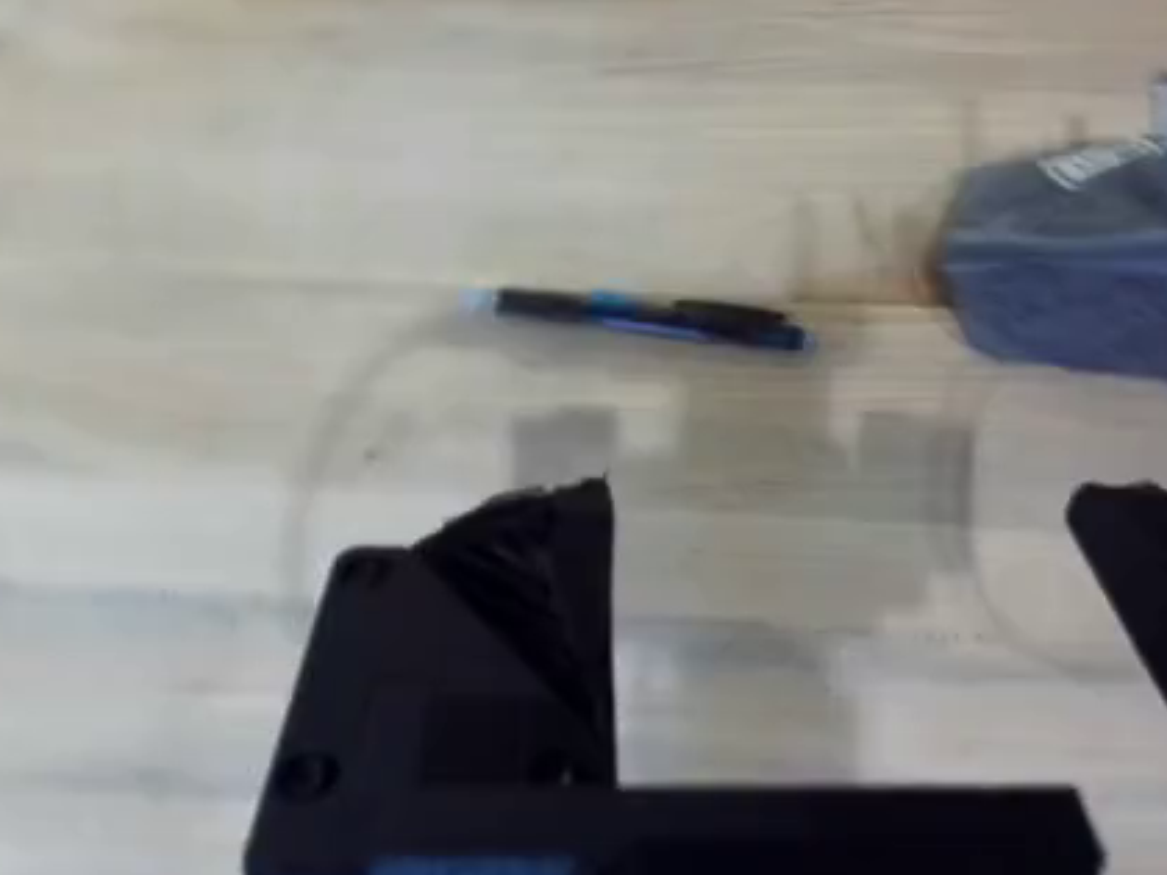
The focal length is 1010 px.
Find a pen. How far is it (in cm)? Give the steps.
Pixel: (671, 320)
Opposite edges: (471, 296), (810, 333)
Size in the image = sqrt((810 - 471)**2 + (333 - 296)**2) = 341 px
Physical size ~ 14.3 cm
Depth = focal length * physical size / size in the image = 1010 * 14.3 / 341 = 42.4 cm
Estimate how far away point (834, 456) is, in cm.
42.9
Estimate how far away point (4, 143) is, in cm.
42.9
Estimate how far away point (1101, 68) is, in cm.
42.1
